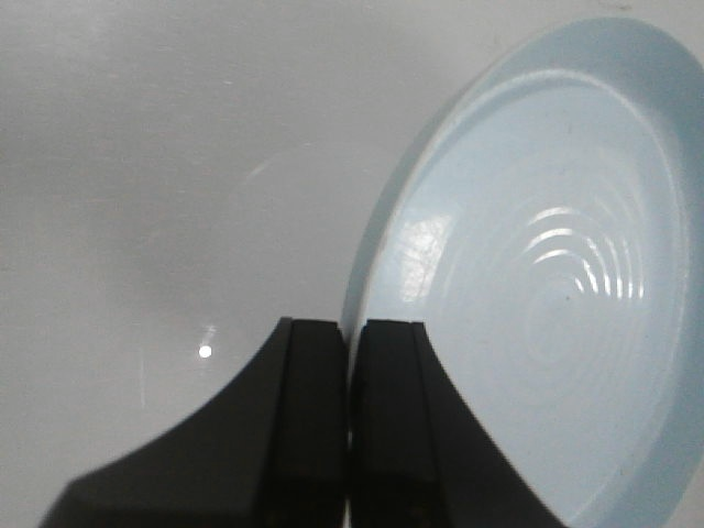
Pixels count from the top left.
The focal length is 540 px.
Q: Ranking pixel 340,19 and pixel 579,116 by distance from the camera, which comes out farther?
A: pixel 340,19
Q: How far off is pixel 58,439 from whoever took this picture?
A: 22.3 cm
Q: What is the Euclidean distance between pixel 100,329 and pixel 447,29?
A: 21.8 cm
Q: Quick sanity check: pixel 447,29 more than 50 cm out from the camera? Reply YES or NO.
A: NO
Q: If I'm looking through this camera, how far away is pixel 422,464?
A: 7.3 cm
